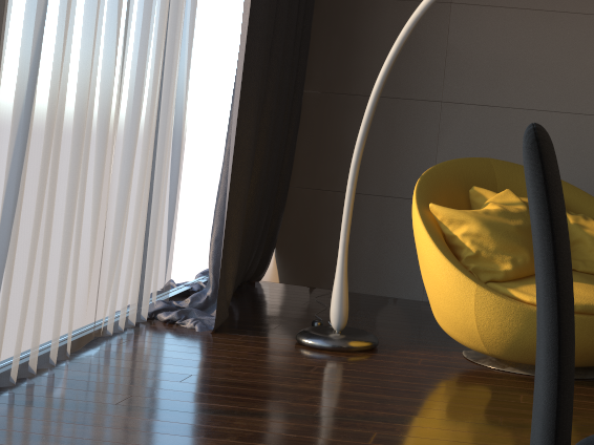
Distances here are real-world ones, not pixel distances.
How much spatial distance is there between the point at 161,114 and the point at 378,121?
2.09m

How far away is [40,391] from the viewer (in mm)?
3515

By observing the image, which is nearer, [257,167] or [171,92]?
[171,92]

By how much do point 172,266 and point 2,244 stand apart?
94.0 inches

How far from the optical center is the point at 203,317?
4.98 meters

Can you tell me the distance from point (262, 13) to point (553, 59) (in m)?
2.23

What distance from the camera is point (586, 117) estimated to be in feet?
20.0

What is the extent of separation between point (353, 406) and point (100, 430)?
0.90m

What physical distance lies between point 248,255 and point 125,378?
2.07 meters

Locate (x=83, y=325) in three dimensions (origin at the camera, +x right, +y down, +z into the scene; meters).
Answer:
(-0.86, 0.42, 4.14)

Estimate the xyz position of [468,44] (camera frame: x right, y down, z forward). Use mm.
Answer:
(1170, -1231, 6266)

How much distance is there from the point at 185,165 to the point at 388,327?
1.54 metres

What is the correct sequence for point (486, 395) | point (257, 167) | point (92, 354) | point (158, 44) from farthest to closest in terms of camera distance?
1. point (257, 167)
2. point (158, 44)
3. point (92, 354)
4. point (486, 395)

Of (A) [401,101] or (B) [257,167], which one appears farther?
(A) [401,101]

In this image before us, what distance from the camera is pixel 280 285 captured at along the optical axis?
671 centimetres

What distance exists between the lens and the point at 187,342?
4.52 m

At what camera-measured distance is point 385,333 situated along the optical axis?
508cm

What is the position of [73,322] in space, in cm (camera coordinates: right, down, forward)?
(-89, 40, 409)

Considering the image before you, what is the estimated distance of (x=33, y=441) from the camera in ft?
9.69

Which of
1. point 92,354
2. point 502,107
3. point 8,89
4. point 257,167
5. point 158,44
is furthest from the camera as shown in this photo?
point 502,107

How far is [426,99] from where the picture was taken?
6374 mm

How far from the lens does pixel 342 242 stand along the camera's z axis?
4.68m

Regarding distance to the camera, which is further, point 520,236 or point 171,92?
point 171,92
